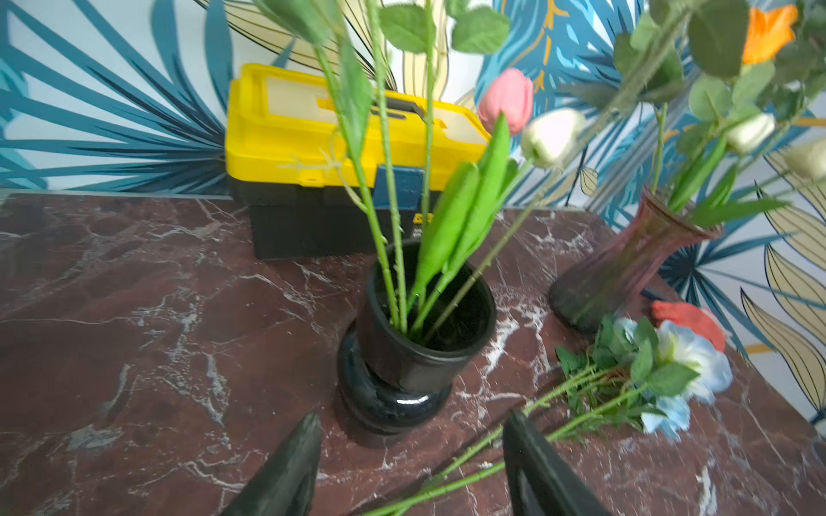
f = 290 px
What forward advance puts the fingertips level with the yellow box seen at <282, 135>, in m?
0.23 meters
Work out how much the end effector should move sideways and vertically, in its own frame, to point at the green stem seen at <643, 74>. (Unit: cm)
13 centimeters right / 10 centimeters up
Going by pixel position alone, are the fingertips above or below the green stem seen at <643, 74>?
below
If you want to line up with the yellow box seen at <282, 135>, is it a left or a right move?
left
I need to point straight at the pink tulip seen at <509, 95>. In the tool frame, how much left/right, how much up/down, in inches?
3 inches right / 4 inches up
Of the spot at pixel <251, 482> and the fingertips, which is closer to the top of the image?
the fingertips
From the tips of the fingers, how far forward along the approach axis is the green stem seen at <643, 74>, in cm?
13 centimeters
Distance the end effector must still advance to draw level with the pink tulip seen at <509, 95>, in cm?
17 centimeters
